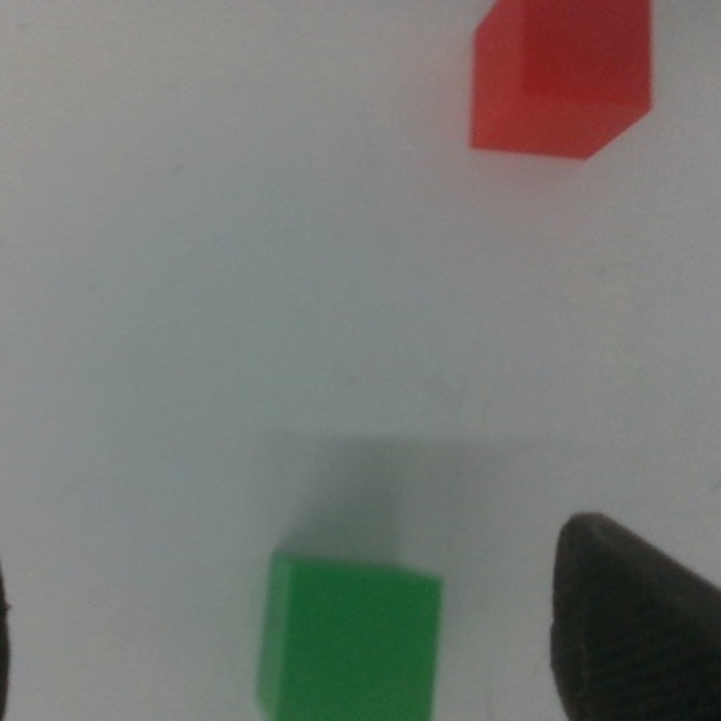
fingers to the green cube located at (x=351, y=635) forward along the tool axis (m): 0.140
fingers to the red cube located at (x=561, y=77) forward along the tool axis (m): 0.231
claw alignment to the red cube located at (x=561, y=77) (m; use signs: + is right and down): [+0.101, -0.051]
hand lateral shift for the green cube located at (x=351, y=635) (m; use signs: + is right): +0.026
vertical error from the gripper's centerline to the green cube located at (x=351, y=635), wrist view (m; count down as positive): +0.114
